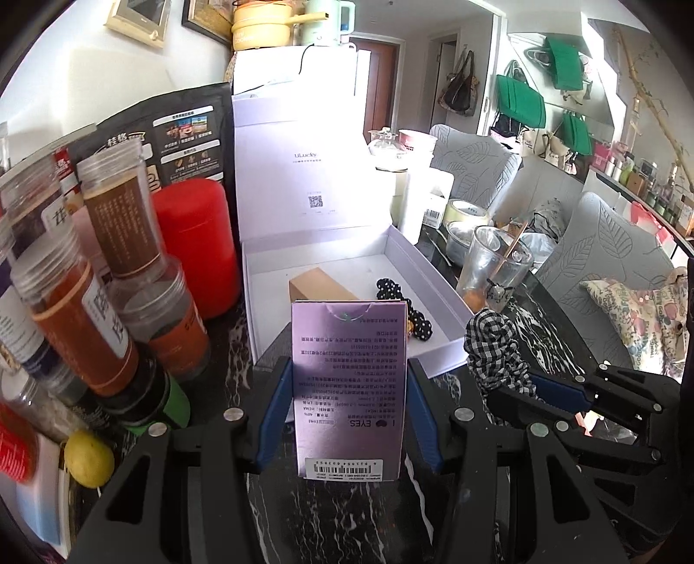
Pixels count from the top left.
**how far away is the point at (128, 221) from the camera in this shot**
Close to 5.6 inches.

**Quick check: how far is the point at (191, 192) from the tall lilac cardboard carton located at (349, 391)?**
9.7 inches

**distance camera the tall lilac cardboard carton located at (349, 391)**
Roughly 4.3 inches.

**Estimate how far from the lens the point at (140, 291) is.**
6.6 inches.

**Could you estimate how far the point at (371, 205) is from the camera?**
About 15.2 inches from the camera.

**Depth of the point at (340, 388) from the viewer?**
Depth: 4.3 inches.

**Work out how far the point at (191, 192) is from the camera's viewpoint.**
Depth: 9.0 inches.

